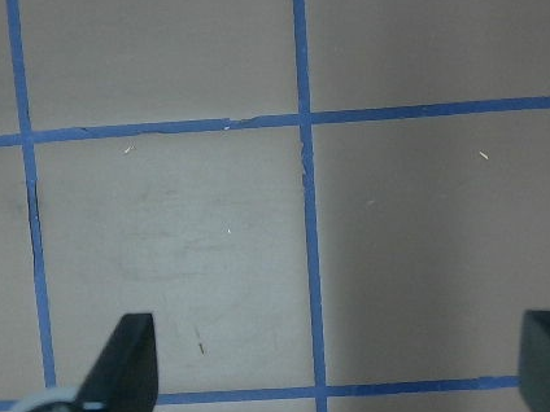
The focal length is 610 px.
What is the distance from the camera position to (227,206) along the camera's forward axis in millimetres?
524

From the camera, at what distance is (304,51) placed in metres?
0.502

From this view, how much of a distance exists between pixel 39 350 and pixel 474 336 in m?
0.384

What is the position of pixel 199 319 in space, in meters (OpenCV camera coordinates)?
(-0.066, 0.099, 0.540)

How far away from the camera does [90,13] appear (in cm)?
50.9

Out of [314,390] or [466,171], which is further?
[314,390]

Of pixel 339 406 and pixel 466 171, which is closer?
pixel 466 171

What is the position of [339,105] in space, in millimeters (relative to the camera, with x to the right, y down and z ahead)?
(54, -85, 506)

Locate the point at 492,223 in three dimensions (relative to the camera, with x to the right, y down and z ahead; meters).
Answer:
(0.184, 0.015, 0.510)

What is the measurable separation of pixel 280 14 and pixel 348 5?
56 millimetres

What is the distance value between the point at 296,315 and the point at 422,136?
189mm

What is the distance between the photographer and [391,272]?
0.523 metres

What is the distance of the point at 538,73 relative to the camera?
49.0cm

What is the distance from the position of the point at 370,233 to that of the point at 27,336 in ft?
1.042

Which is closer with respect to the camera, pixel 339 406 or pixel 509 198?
pixel 509 198

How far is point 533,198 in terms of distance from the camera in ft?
1.657

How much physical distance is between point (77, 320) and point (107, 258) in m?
0.063

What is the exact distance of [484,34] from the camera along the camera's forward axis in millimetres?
489

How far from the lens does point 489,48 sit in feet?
1.610

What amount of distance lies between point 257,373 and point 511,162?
0.937ft

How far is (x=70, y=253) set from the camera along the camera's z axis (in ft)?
1.770
